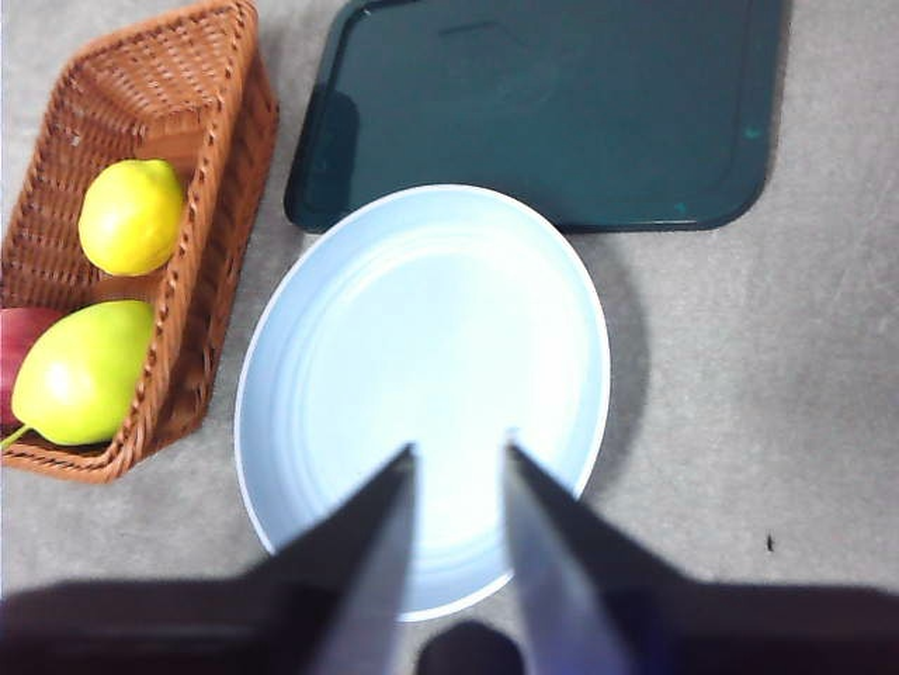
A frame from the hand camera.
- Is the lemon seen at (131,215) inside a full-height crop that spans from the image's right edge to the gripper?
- no
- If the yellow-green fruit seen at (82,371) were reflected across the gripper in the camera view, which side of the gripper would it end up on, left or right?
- right
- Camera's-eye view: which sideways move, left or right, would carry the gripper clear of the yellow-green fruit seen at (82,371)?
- right
